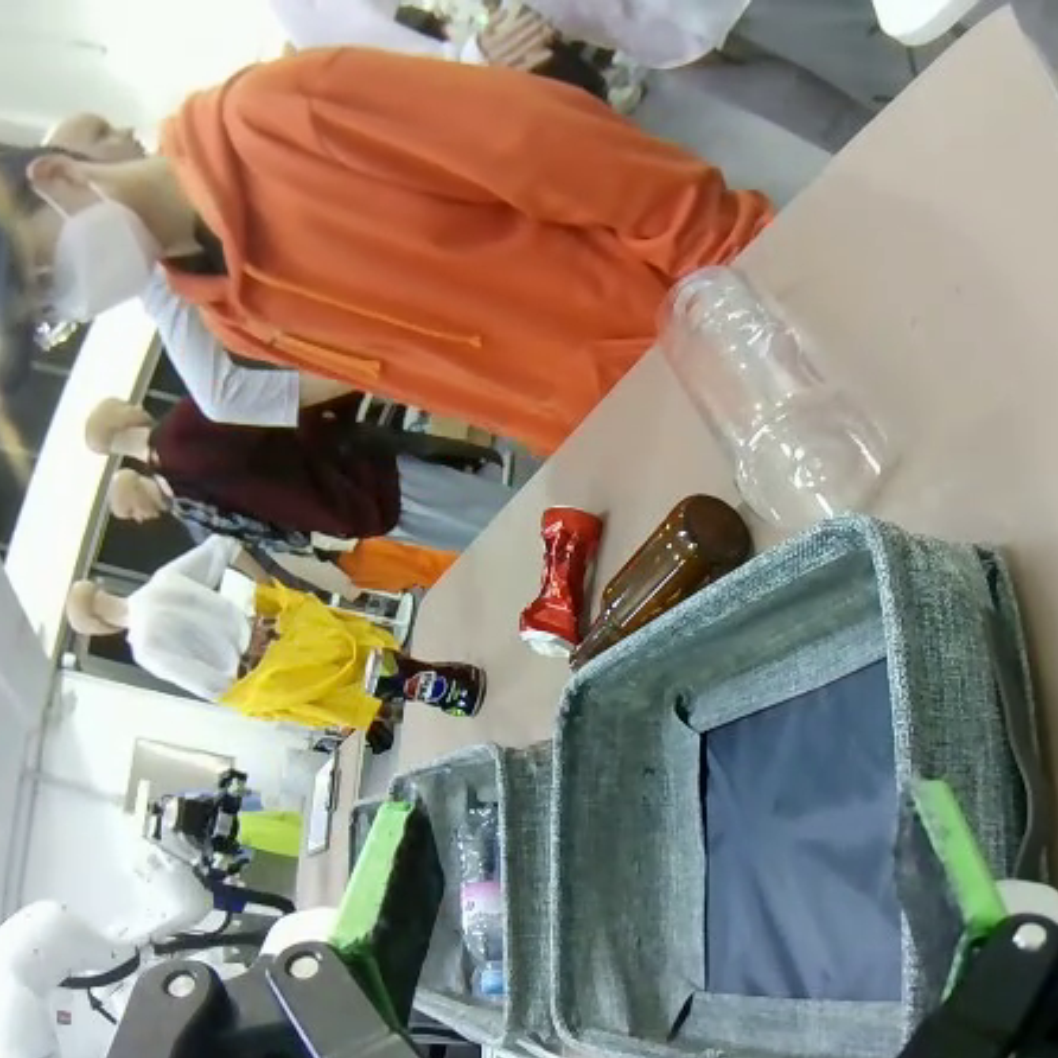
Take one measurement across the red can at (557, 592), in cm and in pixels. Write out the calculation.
True span ≈ 12.5 cm
Opposite edges: (546, 653), (574, 509)
Apparent span = √((574 − 546)² + (653 − 509)²) = 147 px
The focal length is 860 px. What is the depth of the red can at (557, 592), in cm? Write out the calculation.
Depth = focal length × true span ÷ apparent span = 860 × 12.5 ÷ 147 = 73.1 cm
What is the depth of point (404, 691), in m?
0.960
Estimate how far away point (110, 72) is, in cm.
402.1
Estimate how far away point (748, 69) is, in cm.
97.1
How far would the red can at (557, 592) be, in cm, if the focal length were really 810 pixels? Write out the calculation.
Depth = focal length × true span ÷ apparent span = 810 × 12.5 ÷ 147 = 68.9 cm
